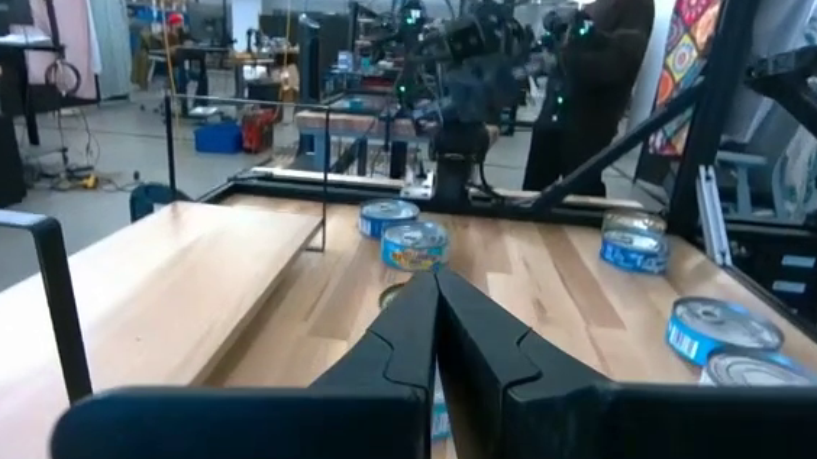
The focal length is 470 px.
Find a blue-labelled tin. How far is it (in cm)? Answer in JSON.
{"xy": [713, 325], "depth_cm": 41.4}
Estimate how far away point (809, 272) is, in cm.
71.4
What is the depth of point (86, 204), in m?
3.179
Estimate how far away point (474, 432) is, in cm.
7.3
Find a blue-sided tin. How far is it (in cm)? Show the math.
Position in the image: (413, 243)
Endpoints: (381, 246), (448, 246)
Apparent size = 448 - 381 = 67 px
Physical size ≈ 8.0 cm
Depth = focal length * physical size / apparent size = 470 * 8.0 / 67 = 56.1 cm
